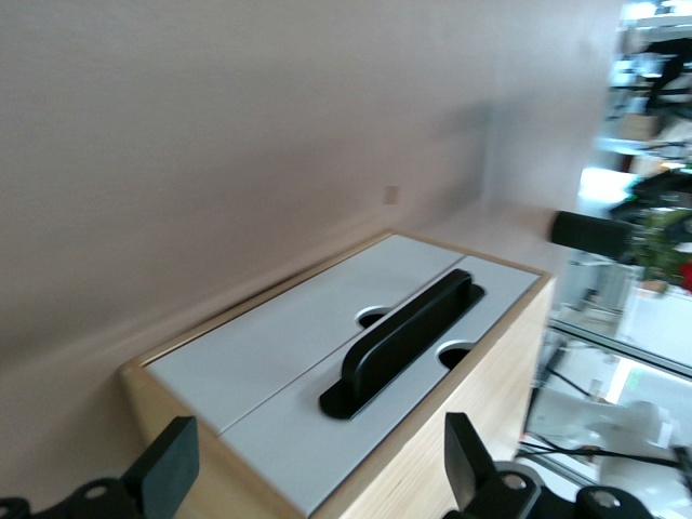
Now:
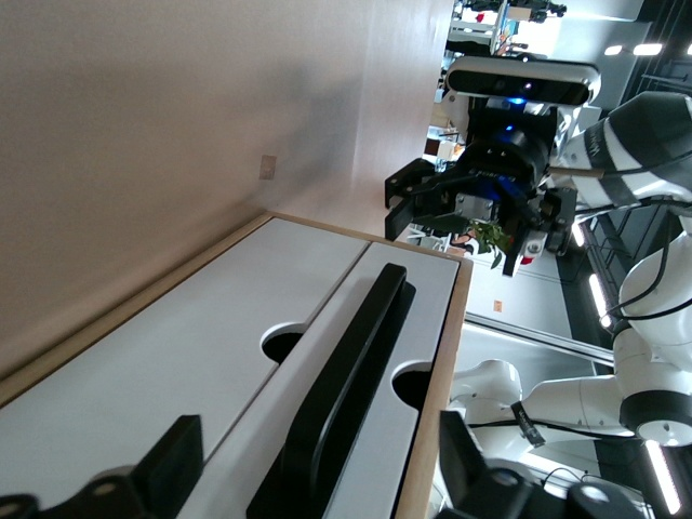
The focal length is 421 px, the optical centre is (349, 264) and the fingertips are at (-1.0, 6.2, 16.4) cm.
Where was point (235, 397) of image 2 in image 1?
[331, 343]
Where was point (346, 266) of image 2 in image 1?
[438, 272]
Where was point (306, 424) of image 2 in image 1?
[355, 353]
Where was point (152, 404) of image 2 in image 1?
[284, 340]
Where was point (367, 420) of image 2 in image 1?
[407, 369]
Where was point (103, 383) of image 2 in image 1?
[262, 325]
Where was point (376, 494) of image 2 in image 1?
[395, 409]
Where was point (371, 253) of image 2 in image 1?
[462, 263]
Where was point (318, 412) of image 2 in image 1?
[363, 348]
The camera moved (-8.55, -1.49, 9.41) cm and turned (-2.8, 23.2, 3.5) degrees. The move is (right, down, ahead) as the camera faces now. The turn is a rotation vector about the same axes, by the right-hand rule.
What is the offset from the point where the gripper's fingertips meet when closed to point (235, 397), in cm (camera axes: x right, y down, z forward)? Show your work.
Match in image 1: (331, 343)
Lens distortion: small
With the camera's turn undone = (331, 343) rotated by (2.8, -23.2, -3.5) degrees = (153, 335)
Shift in x = 153 - 235 = -82 px
Pixels from centre = 153 - 349 = -196 px
Depth = (focal length · move right - pixels from centre · move ahead) / shift = (421 · (-8.55) - (-196) · 9.41) / (-82) = (-3599.55 - (-1844.36)) / (-82) = -1755.19 / (-82) = 21.4 cm
Right of the camera = (x - centre x) · depth / focal length = (235 - 349) · 21.4 / 421 = -5.8 cm
Down from the camera = (y - centre y) · depth / focal length = (397 - 264) · 21.4 / 421 = 6.8 cm
Offset = (right, down, depth) - fingertips = (-5.8, 6.8, 21.4) - (-1.0, 6.2, 16.4) = (-4.8, 0.6, 5.0) cm
Between the fingers? no
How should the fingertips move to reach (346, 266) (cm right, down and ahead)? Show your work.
Match in image 1: (438, 272)
Lens distortion: small
With the camera's turn undone = (438, 272) rotated by (2.8, -23.2, -3.5) degrees = (265, 251)
Shift in x = 265 - 346 = -81 px
Pixels from centre = 265 - 349 = -84 px
Depth = (focal length · move right - pixels from centre · move ahead) / shift = (421 · (-8.55) - (-84) · 9.41) / (-81) = (-3599.55 - (-790.44)) / (-81) = -2809.11 / (-81) = 34.7 cm
Right of the camera = (x - centre x) · depth / focal length = (346 - 349) · 34.7 / 421 = -0.2 cm
Down from the camera = (y - centre y) · depth / focal length = (266 - 264) · 34.7 / 421 = 0.2 cm
Offset = (right, down, depth) - fingertips = (-0.2, 0.2, 34.7) - (-1.0, 6.2, 16.4) = (0.8, -6.0, 18.3) cm
Between the fingers? no
